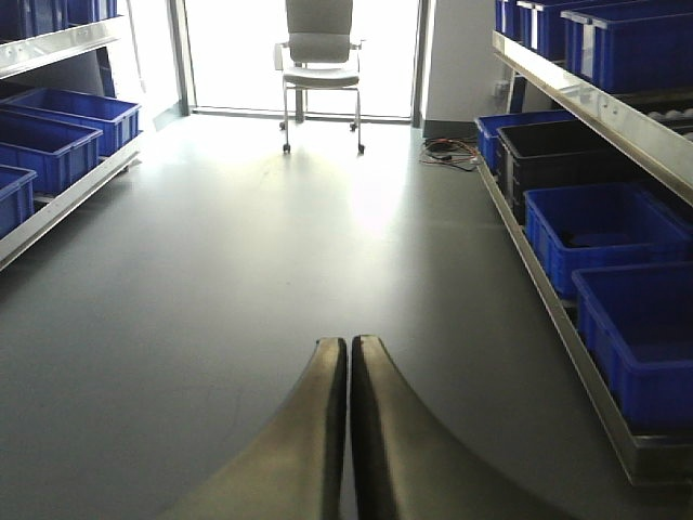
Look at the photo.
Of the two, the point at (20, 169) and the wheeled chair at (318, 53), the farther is the wheeled chair at (318, 53).
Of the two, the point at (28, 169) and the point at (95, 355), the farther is the point at (28, 169).
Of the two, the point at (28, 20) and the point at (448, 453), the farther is the point at (28, 20).
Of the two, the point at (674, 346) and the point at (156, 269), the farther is the point at (156, 269).
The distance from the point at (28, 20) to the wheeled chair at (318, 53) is 2.0 meters.
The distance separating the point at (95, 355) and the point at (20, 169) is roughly 0.8 meters.
